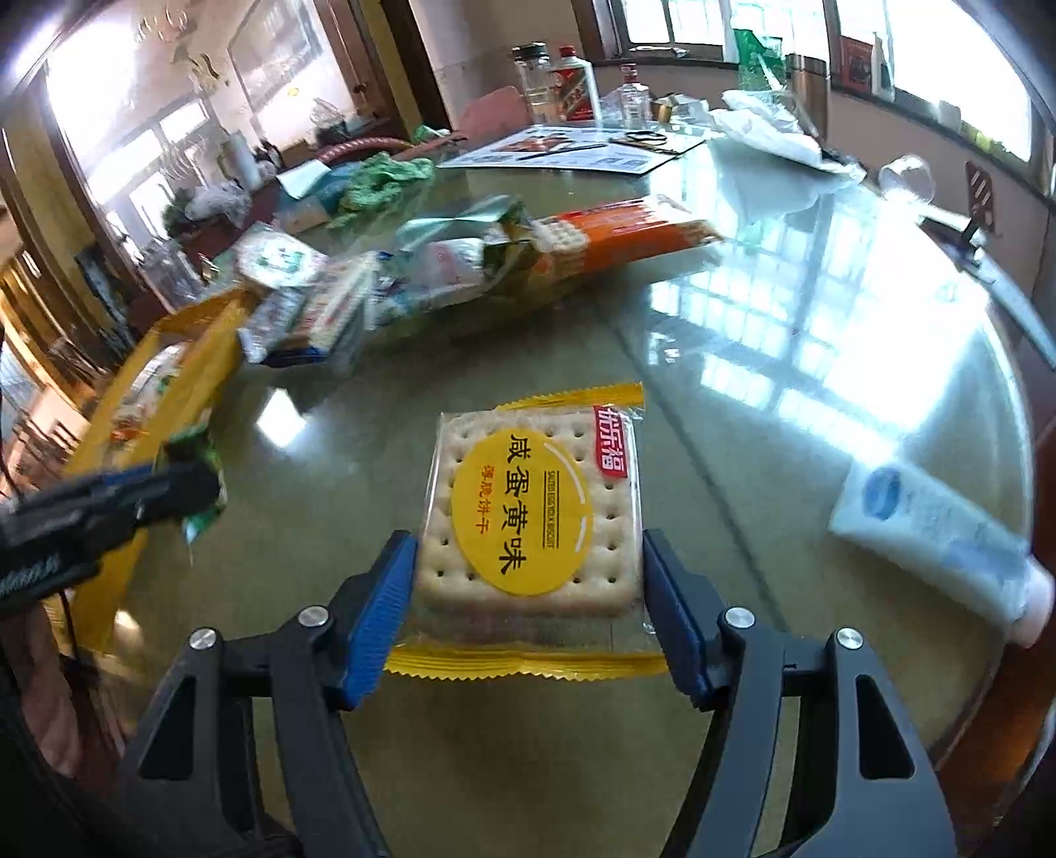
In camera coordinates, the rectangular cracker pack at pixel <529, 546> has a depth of 0.111 metres.
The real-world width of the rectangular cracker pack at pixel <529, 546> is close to 0.065 metres.
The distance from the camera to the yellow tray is 0.230 metres.
